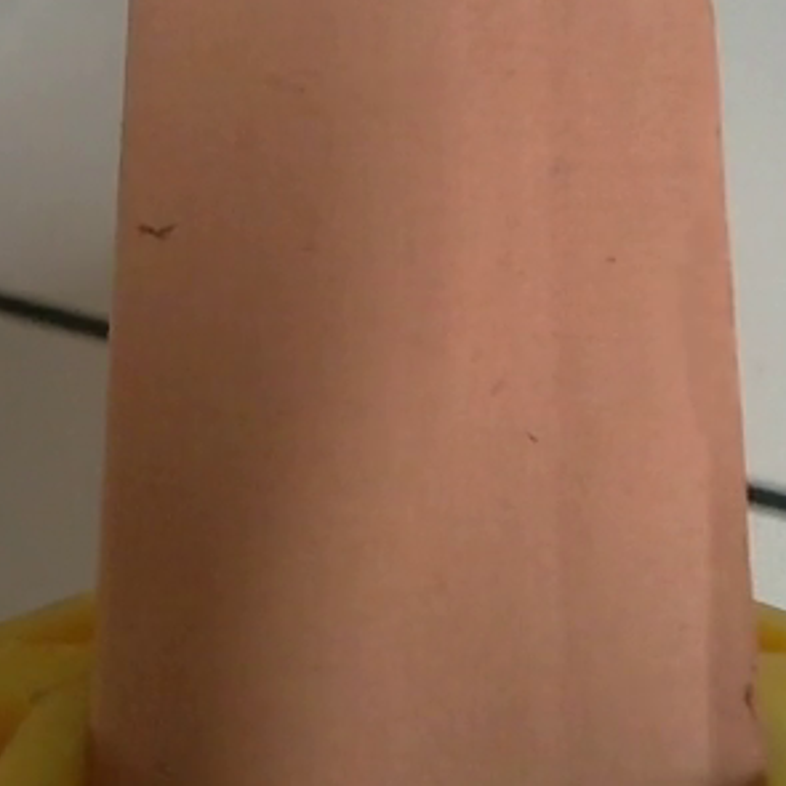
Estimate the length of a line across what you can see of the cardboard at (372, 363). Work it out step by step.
Actual size ≈ 4.1 cm
Edge pixels: (113, 363), (734, 363)
Size in the image = 734 - 113 = 621 px
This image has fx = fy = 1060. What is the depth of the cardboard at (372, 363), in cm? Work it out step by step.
Depth = focal length · actual size / size in the image = 1060 · 4.1 / 621 = 7.0 cm
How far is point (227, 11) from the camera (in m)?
0.07
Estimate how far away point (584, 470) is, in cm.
6.7
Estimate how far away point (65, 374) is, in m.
0.18
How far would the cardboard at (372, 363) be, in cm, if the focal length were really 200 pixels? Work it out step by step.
Depth = focal length · actual size / size in the image = 200 · 4.1 / 621 = 1.3 cm
